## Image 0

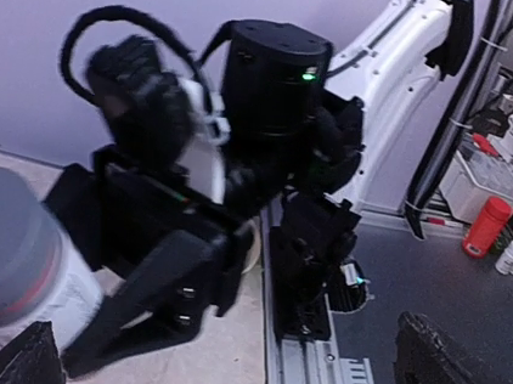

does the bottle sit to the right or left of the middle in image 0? left
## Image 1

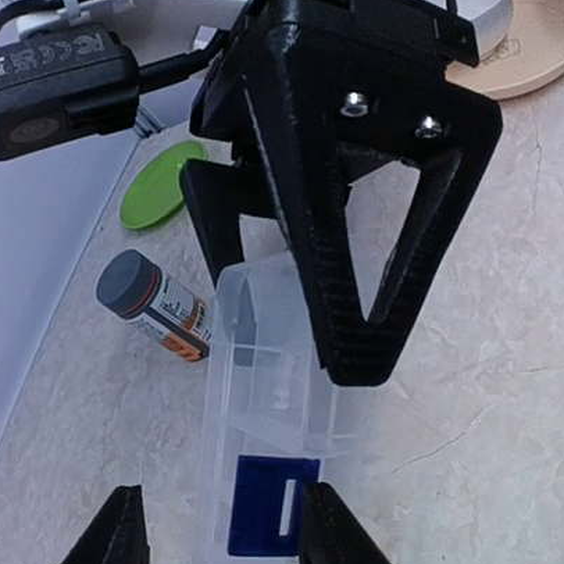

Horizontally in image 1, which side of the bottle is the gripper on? right
